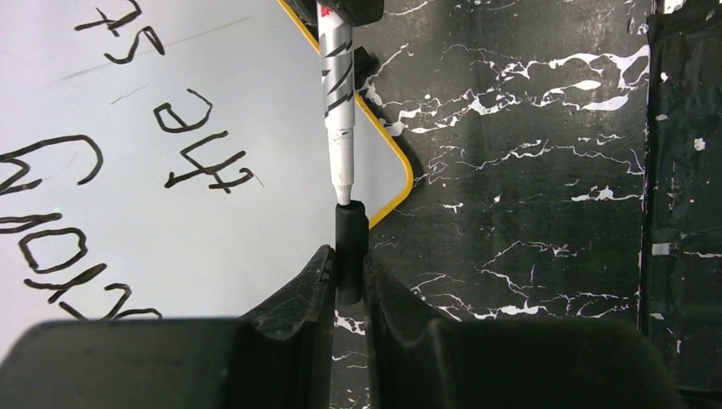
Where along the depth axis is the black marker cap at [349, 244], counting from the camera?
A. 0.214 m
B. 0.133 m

B. 0.133 m

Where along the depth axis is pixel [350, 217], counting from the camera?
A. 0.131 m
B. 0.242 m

A. 0.131 m

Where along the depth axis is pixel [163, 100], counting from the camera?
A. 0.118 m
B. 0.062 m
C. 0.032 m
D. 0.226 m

D. 0.226 m

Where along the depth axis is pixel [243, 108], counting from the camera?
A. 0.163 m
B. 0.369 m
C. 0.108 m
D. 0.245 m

D. 0.245 m

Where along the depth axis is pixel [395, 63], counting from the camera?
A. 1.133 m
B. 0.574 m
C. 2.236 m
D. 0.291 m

D. 0.291 m

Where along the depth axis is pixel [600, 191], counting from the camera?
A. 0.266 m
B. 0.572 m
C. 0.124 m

A. 0.266 m

